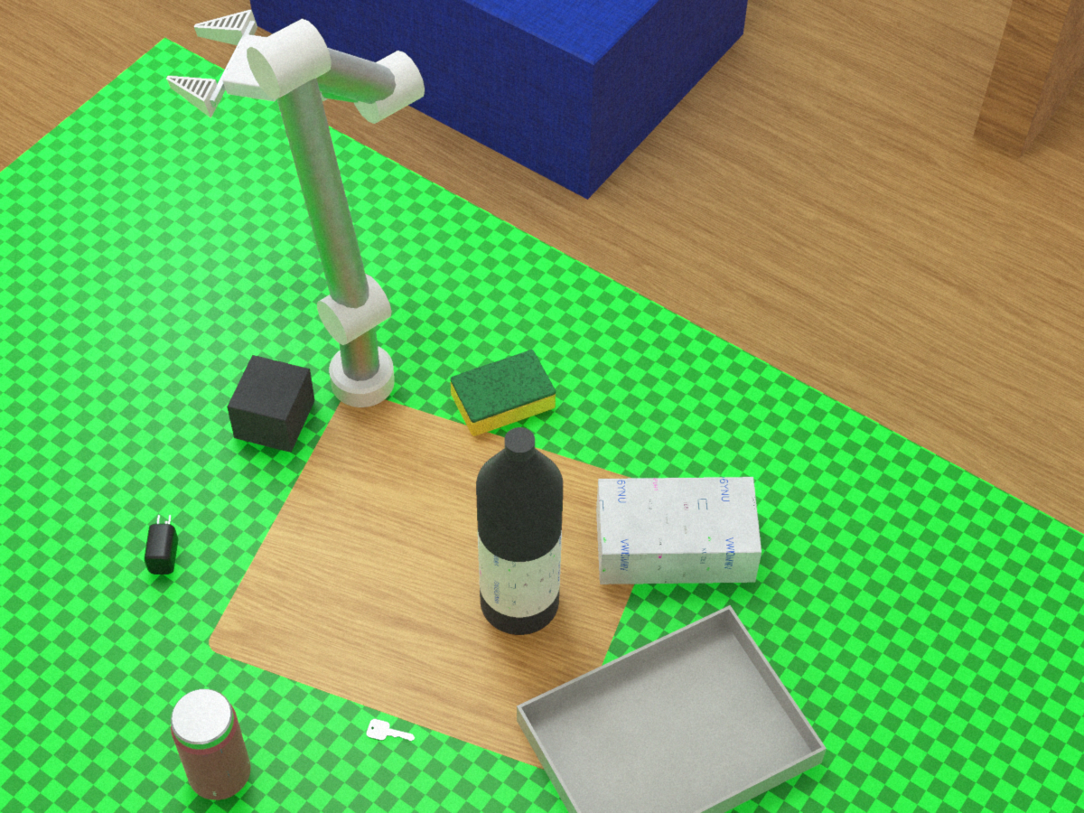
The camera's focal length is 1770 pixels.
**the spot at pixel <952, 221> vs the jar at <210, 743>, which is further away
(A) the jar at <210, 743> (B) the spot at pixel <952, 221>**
B

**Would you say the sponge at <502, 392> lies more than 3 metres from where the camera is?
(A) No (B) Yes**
A

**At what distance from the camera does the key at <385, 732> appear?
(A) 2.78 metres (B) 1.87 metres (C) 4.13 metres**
B

